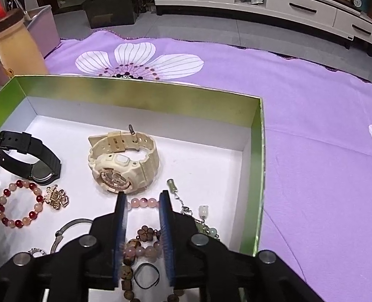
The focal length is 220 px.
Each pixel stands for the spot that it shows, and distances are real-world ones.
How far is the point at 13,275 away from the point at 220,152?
205 mm

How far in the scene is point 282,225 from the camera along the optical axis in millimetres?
185

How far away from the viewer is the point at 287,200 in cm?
20.0

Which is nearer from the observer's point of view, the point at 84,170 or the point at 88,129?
the point at 84,170

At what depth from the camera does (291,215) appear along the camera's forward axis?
0.191 m

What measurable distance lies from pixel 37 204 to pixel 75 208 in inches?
1.64

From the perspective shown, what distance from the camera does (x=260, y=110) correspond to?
0.165 metres

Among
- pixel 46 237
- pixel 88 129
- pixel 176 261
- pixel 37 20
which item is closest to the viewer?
pixel 176 261

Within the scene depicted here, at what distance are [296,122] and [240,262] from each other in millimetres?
236

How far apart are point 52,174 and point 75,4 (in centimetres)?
276.8

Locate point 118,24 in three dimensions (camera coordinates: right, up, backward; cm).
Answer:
(-47.8, 97.2, -144.4)

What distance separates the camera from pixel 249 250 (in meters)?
0.111

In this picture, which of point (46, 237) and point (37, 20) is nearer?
point (46, 237)

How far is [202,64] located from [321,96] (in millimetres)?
198

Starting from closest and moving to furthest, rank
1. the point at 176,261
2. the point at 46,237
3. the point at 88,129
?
the point at 176,261
the point at 46,237
the point at 88,129

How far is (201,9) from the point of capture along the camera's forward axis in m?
1.461

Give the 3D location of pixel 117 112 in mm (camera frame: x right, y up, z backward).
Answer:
(-70, 40, -220)

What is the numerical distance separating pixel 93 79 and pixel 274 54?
1.058 feet

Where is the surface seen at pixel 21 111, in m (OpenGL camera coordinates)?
(-0.209, 0.050, -0.227)

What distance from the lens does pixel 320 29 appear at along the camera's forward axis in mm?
1373

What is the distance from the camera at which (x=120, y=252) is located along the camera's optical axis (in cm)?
7.8

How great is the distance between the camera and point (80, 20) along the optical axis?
1.627 metres

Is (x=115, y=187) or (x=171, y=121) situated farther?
(x=171, y=121)
